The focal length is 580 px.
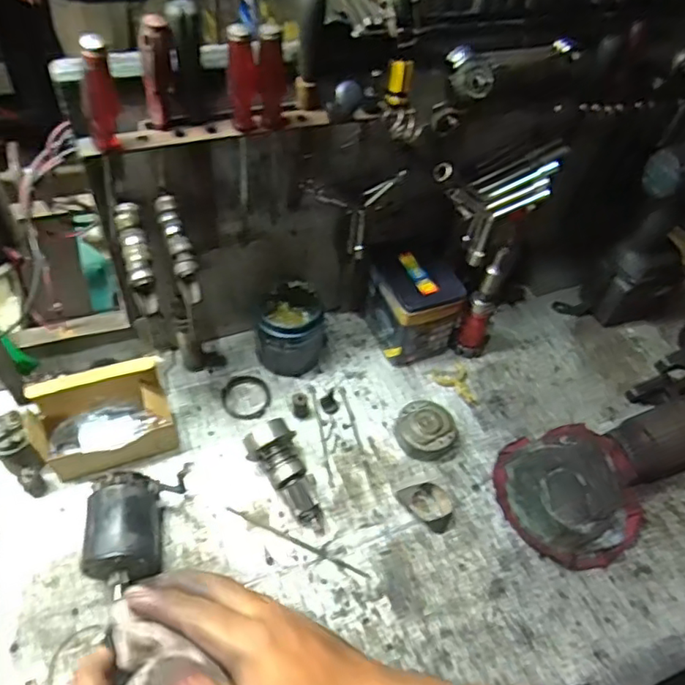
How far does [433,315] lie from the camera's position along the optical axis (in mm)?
764

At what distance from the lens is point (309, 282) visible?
804 mm

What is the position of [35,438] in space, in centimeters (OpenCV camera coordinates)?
(-33.5, 10.5, 63.5)

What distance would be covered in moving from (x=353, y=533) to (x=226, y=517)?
0.148 m

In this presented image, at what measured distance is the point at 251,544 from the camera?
2.148ft

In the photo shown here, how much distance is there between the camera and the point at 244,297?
793mm

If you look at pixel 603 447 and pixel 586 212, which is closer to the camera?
pixel 603 447

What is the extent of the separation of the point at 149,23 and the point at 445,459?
1.867 feet

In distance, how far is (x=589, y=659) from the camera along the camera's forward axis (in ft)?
2.024

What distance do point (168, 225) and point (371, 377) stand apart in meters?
0.356

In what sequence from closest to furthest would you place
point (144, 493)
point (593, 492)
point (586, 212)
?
point (144, 493), point (593, 492), point (586, 212)

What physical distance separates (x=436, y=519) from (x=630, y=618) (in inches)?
9.29

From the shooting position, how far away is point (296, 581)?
0.634 metres

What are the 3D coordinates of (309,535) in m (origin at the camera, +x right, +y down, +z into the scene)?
(-0.037, 0.221, 0.668)

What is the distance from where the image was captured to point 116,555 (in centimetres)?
56.7

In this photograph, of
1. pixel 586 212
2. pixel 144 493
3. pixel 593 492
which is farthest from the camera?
pixel 586 212

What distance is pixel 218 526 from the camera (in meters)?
0.665

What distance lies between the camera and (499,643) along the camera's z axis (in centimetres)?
61.7

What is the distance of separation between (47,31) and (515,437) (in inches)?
74.87

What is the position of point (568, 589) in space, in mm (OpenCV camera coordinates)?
(256, 280, 660)

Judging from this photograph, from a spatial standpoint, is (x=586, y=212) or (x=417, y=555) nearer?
(x=417, y=555)

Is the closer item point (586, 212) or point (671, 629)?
point (671, 629)

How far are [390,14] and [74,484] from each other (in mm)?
611
